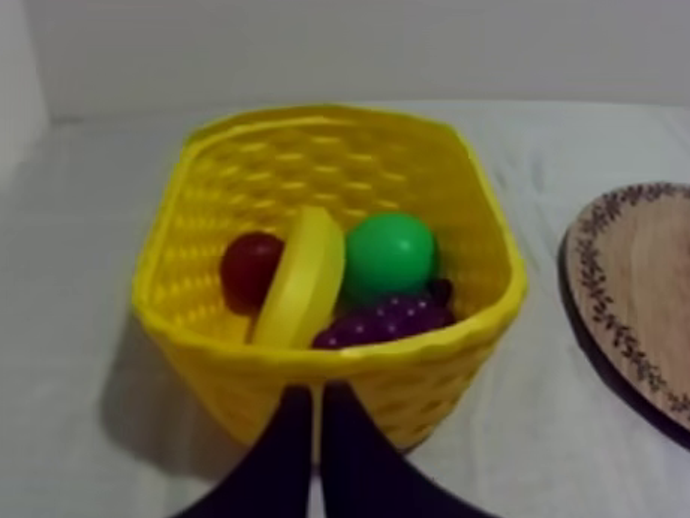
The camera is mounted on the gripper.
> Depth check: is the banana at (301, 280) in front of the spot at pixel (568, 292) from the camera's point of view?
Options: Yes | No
Yes
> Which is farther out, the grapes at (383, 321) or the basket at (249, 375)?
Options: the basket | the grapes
the grapes
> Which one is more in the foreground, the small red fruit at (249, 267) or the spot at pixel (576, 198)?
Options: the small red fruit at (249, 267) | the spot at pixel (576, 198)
the small red fruit at (249, 267)
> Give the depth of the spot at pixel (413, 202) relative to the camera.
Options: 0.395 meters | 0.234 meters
0.395 meters
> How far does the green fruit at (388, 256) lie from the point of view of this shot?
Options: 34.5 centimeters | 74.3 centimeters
34.5 centimeters
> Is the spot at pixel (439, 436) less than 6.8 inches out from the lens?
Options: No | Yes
No
